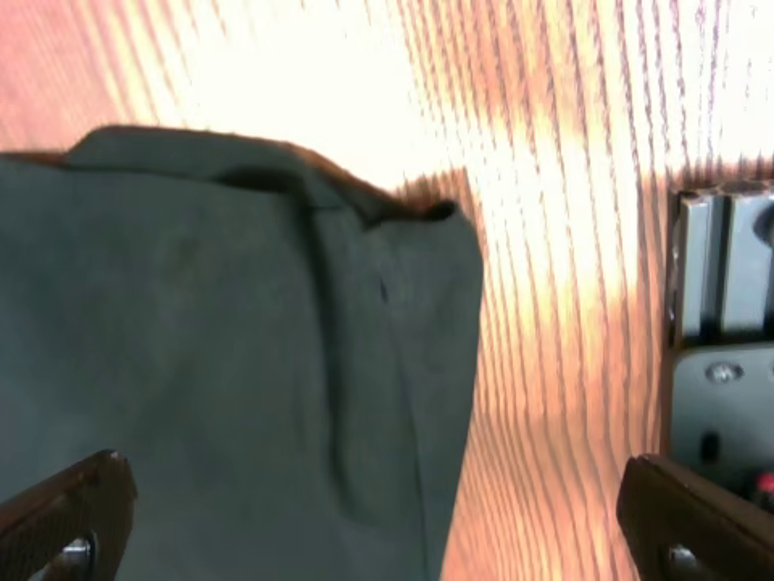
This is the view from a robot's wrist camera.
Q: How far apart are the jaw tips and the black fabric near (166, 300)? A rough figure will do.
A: 0.18 m
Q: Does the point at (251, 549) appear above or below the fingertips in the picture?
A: below
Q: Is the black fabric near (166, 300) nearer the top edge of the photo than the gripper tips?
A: yes
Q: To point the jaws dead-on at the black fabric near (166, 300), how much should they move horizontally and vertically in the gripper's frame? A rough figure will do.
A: left by 0.10 m / down by 0.04 m
